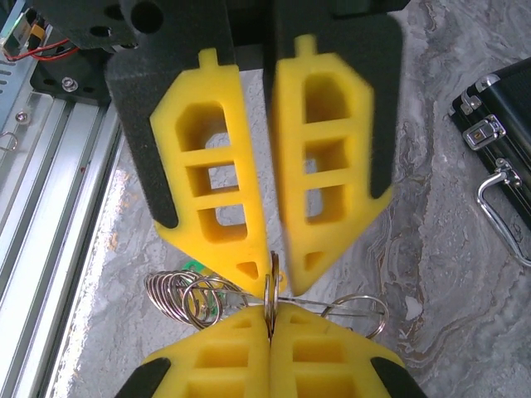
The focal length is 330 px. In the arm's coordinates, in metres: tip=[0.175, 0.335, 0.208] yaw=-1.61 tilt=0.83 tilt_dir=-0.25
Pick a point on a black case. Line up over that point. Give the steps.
Black case: at (491, 112)
Spot straight below the gripper: (218, 324)
Error right in the picture ≈ 0.271 m
Error up in the picture ≈ 0.201 m
Picture right, in the arm's axes = (cos(yaw), sin(yaw)) = (cos(-1.61), sin(-1.61)) = (-0.039, -0.999)
Picture up, in the arm's axes = (-sin(yaw), cos(yaw)) = (0.999, -0.039)
Move = error right · picture right + error up · picture up = 0.271 · (-0.039, -0.999) + 0.201 · (0.999, -0.039) = (0.190, -0.279) m
Target = tip + move = (0.175, 0.335) + (0.190, -0.279) = (0.365, 0.056) m
Length of the move = √(0.190² + (-0.279)²) = 0.338 m
Lined up already (within 0.02 m)? 0.338 ≥ 0.02, so no
